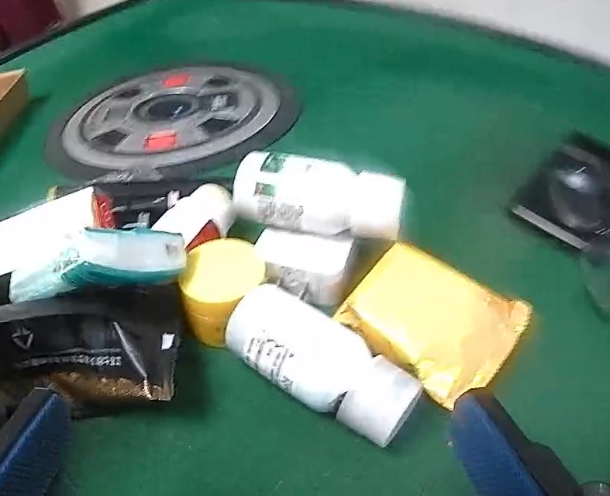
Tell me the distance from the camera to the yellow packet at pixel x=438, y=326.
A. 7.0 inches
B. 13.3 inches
A. 7.0 inches
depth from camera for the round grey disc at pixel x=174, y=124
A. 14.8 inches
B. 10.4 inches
A. 14.8 inches
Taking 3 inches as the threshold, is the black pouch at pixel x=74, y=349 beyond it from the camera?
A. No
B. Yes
B. Yes
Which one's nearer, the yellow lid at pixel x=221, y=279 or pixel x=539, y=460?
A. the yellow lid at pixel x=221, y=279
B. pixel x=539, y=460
B. pixel x=539, y=460
